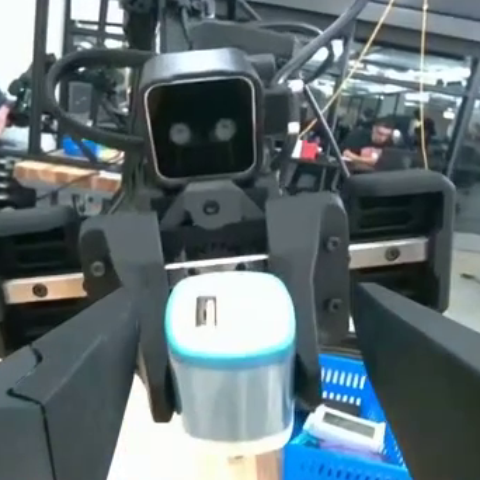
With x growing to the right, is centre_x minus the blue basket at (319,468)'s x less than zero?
yes

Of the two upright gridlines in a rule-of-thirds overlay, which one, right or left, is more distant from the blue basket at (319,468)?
left

